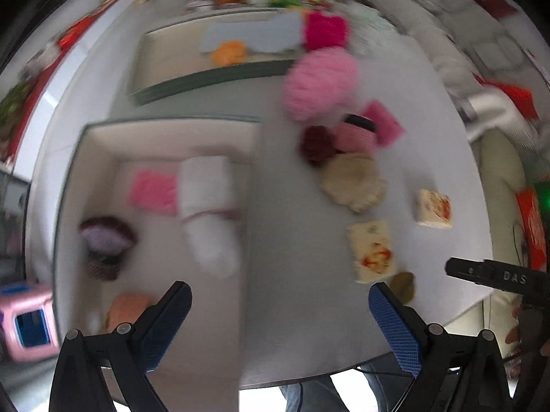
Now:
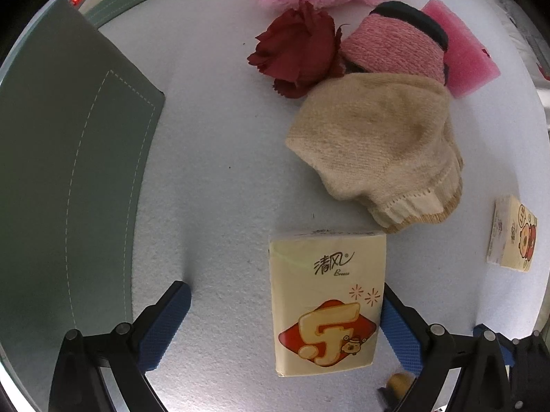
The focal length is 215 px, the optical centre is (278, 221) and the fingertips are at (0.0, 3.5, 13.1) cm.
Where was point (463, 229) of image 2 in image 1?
[395, 206]
